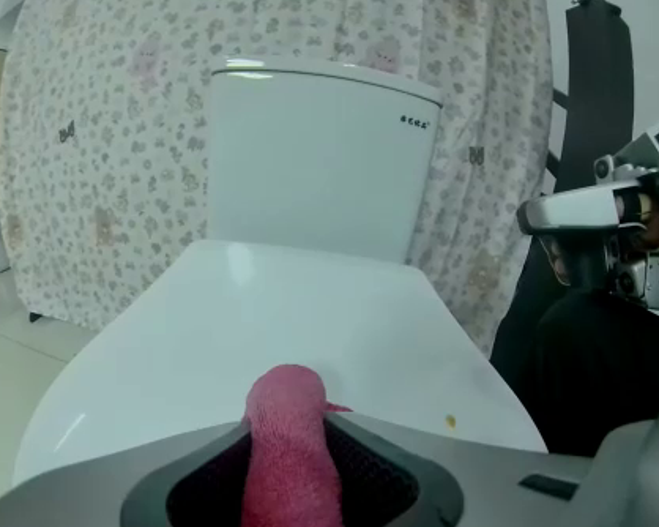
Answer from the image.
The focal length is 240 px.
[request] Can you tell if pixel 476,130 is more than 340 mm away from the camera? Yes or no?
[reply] yes
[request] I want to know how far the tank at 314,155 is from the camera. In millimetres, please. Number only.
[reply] 333
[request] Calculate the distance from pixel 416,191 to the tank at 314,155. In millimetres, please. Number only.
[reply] 165
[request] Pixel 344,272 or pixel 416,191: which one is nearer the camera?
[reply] pixel 344,272
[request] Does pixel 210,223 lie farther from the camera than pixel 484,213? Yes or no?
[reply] no
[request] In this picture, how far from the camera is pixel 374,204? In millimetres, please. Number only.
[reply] 362
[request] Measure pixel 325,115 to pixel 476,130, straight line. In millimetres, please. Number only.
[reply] 468
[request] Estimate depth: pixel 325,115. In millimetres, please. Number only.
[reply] 317
